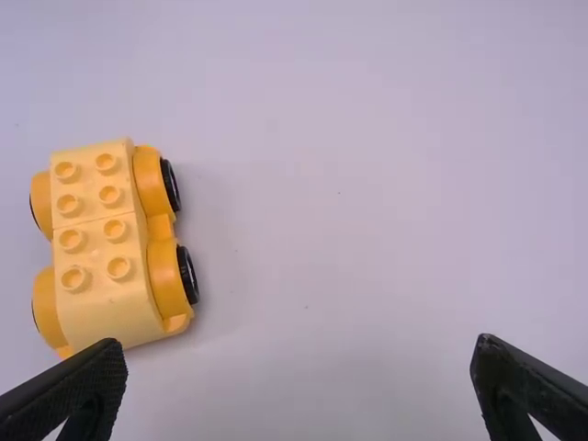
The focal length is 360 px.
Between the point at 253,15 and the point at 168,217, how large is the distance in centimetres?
17.7

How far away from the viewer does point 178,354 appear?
0.533ft

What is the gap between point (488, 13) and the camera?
0.931 feet

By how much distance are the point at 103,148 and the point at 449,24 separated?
0.263 m

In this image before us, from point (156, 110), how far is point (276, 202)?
0.095m

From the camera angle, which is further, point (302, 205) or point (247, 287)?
point (302, 205)

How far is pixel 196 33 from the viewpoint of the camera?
24.7cm

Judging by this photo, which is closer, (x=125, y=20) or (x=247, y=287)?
(x=247, y=287)

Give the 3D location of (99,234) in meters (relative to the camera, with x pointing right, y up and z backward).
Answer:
(-0.077, -0.004, -0.141)

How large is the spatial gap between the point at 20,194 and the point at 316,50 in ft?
0.660

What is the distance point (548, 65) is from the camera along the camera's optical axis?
0.265 metres

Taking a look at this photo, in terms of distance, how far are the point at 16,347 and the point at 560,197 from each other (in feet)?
0.982

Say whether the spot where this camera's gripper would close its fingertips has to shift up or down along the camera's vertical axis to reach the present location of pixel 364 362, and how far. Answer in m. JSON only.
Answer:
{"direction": "down", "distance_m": 0.029}

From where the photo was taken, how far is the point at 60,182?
148 millimetres

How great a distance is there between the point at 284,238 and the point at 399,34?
0.185 meters

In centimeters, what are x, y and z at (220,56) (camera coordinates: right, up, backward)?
(-5.0, 11.3, -24.0)

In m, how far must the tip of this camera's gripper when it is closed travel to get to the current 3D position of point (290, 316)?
0.079

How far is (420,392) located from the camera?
16.4 centimetres

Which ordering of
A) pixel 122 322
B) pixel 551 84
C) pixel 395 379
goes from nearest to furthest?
pixel 122 322
pixel 395 379
pixel 551 84

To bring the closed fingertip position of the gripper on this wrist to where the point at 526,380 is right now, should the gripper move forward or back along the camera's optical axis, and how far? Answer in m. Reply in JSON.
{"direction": "back", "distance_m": 0.023}

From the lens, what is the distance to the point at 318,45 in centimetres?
25.2

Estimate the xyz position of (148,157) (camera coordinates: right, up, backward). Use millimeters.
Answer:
(-67, 31, -164)

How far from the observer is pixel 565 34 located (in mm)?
282

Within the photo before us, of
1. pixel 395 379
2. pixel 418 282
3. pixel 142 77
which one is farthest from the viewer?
pixel 142 77

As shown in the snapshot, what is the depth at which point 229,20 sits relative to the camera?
25.5 cm

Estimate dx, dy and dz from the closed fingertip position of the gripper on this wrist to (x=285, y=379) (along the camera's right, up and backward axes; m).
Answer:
(-0.005, -0.035, -0.067)
